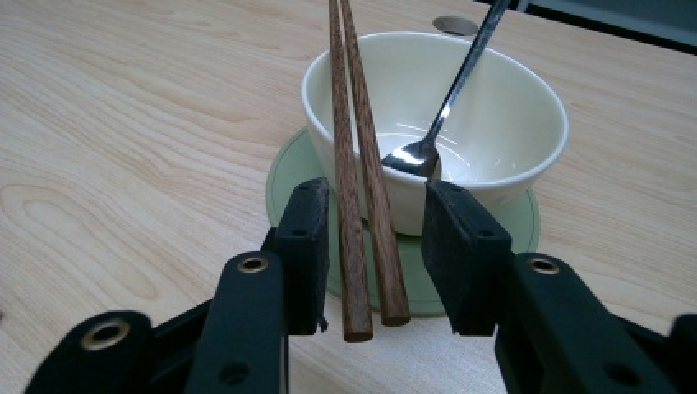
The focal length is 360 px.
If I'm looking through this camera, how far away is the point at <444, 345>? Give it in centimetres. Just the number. 15.8
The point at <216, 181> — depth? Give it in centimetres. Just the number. 21.5
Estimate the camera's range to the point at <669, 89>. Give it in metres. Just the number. 0.320
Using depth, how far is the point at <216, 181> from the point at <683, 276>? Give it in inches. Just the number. 10.4
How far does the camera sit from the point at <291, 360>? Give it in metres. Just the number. 0.151
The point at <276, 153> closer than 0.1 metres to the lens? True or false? false
